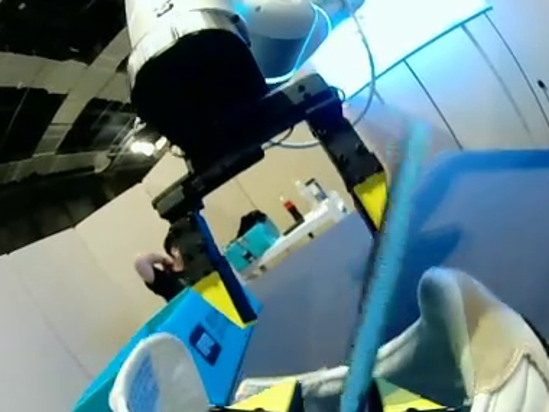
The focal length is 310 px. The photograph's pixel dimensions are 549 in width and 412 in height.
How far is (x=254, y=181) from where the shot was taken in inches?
95.11

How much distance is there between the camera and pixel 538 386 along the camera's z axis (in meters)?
0.057

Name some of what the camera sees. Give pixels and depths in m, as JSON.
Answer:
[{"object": "white shoe", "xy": [503, 372], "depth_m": 0.062}]

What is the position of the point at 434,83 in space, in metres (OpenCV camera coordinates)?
(1.032, -0.903, 1.791)

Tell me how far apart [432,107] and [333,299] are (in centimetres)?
188.1

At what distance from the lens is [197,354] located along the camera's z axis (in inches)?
15.33

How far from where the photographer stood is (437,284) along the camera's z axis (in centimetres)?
9.0

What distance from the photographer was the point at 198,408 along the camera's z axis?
0.385 ft

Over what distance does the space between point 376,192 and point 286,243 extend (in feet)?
5.355

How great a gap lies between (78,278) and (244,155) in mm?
2352

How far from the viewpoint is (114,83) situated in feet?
13.742

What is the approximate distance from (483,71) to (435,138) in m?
0.643

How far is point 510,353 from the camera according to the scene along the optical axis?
0.064 meters

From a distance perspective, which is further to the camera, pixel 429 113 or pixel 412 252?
pixel 429 113

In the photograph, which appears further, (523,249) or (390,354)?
(523,249)

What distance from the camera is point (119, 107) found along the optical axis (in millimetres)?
4785

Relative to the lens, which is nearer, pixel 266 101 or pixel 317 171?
pixel 266 101

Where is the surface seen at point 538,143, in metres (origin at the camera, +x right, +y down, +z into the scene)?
(1.903, -0.589, 1.635)
